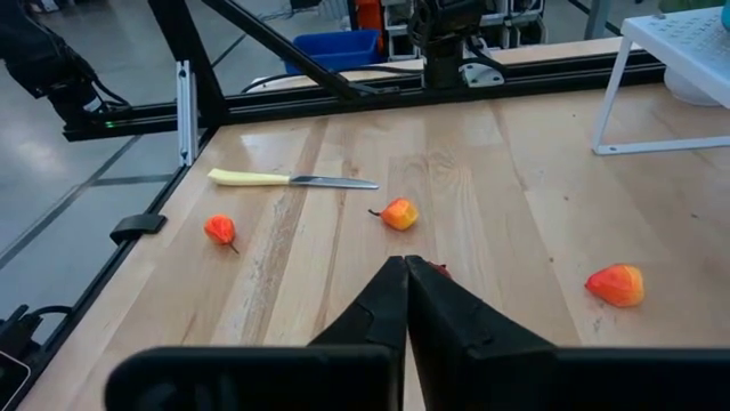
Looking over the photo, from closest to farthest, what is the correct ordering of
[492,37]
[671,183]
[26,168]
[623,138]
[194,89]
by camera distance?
[671,183]
[623,138]
[194,89]
[492,37]
[26,168]

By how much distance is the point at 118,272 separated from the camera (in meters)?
0.373

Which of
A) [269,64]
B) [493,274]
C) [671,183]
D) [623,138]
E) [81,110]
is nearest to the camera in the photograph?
[493,274]

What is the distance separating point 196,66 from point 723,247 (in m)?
0.629

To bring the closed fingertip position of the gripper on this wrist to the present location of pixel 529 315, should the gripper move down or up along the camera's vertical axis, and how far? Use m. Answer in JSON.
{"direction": "down", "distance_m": 0.062}

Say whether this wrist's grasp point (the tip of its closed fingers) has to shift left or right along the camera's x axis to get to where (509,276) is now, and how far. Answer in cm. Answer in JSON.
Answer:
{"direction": "right", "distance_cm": 10.7}

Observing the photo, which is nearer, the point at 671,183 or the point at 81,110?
the point at 671,183

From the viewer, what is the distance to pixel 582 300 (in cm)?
27.6

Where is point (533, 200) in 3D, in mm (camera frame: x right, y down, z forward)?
(166, -7, 363)

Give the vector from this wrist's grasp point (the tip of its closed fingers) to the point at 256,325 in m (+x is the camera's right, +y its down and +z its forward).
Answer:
(-0.101, 0.079, 0.192)

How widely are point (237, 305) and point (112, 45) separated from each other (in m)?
4.442

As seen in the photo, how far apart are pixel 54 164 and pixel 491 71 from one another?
2.876 m

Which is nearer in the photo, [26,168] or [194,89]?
[194,89]

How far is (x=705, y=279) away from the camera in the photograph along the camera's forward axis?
0.897ft

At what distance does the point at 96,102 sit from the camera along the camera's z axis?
617 millimetres

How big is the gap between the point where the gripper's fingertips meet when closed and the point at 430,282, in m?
0.025

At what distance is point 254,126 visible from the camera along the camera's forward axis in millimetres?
576

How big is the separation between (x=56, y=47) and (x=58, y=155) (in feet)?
8.189

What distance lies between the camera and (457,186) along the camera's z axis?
39.7cm

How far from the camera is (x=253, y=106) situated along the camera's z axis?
0.588 meters

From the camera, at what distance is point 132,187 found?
6.631ft

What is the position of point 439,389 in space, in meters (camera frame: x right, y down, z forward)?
(0.014, 0.035, 0.071)

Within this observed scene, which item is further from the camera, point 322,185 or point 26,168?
point 26,168

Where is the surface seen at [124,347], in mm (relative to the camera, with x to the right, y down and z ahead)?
(-201, 117, 303)

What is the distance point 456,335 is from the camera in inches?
2.41

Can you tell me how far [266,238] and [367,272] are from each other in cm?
12.0

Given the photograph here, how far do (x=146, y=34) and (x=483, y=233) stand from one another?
448.9 centimetres
